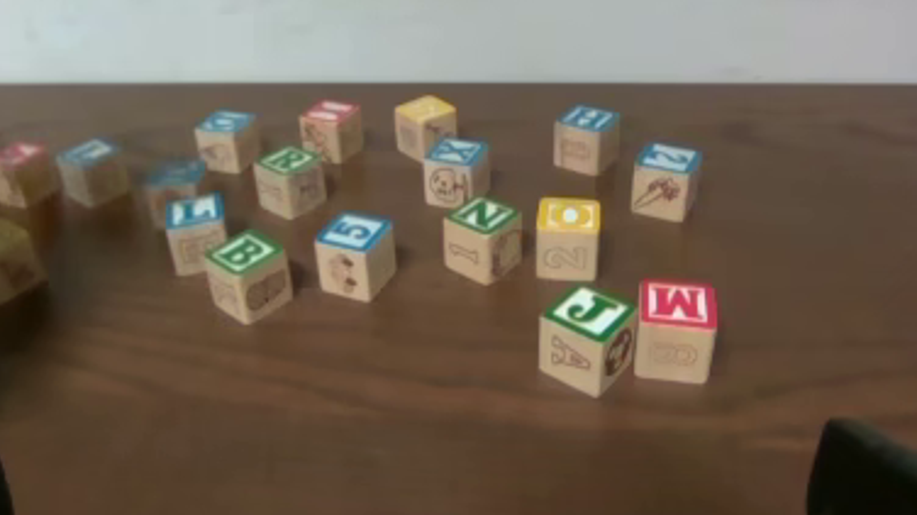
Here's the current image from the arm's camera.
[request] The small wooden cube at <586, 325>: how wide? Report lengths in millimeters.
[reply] 42 mm
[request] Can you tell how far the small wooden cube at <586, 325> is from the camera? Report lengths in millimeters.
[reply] 323 mm
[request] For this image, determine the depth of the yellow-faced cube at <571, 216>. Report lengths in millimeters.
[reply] 392 mm
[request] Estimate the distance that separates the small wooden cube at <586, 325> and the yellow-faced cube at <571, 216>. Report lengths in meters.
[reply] 0.083 m
